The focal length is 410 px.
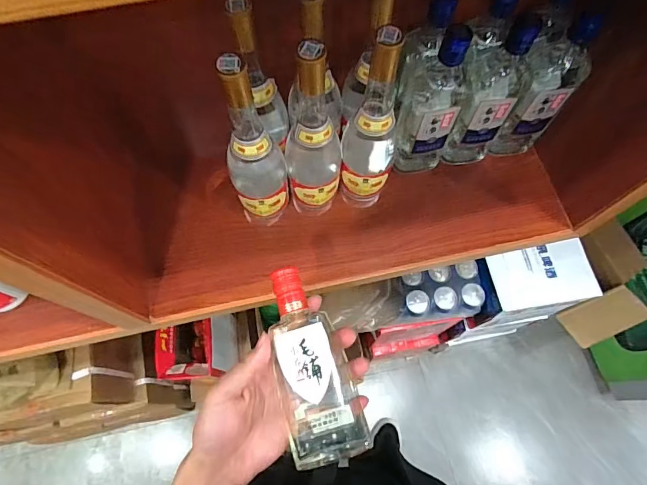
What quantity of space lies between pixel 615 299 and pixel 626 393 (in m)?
0.332

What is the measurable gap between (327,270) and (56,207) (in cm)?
33.5

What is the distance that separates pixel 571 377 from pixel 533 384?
0.140 meters

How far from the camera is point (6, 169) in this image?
1.114 ft

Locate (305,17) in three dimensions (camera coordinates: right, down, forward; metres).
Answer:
(-0.019, -0.231, 0.427)

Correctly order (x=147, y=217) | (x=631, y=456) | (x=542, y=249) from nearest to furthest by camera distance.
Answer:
(x=147, y=217) < (x=542, y=249) < (x=631, y=456)

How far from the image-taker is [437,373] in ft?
5.014

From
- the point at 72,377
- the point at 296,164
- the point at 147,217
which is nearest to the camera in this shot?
the point at 147,217

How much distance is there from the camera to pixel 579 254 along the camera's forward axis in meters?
0.940

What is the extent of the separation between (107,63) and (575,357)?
1.694m

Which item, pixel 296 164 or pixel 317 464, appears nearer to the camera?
pixel 317 464

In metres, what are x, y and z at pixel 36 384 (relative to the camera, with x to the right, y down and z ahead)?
(-0.554, 0.273, 0.785)

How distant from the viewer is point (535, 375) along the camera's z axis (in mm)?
1513

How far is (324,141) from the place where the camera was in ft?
1.580

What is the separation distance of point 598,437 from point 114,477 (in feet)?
5.578

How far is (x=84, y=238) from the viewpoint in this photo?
0.445 metres

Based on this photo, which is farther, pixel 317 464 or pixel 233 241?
pixel 233 241

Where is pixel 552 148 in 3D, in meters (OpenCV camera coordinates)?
(0.332, -0.137, 0.605)

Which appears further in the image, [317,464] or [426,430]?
[426,430]

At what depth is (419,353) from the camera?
153.0cm

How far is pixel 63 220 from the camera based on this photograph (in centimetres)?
41.1

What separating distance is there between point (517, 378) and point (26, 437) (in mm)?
1560

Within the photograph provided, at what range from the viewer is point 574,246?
3.078ft
